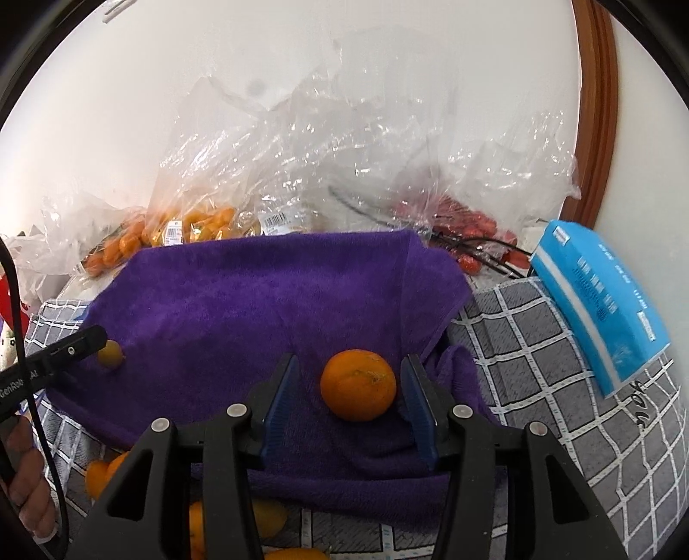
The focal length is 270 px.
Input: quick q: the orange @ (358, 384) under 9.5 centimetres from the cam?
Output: No
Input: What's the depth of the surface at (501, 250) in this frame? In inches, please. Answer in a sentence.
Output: In camera coordinates, the surface at (501, 250) has a depth of 9.7 inches.
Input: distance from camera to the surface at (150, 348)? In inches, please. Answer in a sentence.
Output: From the lens, the surface at (150, 348) is about 7.2 inches away.
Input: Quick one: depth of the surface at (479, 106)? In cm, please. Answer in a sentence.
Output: The distance from the camera to the surface at (479, 106) is 27.2 centimetres.
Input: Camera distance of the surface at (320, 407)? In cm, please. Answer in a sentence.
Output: The distance from the camera to the surface at (320, 407) is 14.9 centimetres.
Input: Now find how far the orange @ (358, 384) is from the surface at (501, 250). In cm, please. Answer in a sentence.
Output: Taking depth into account, the surface at (501, 250) and the orange @ (358, 384) are 21.5 centimetres apart.
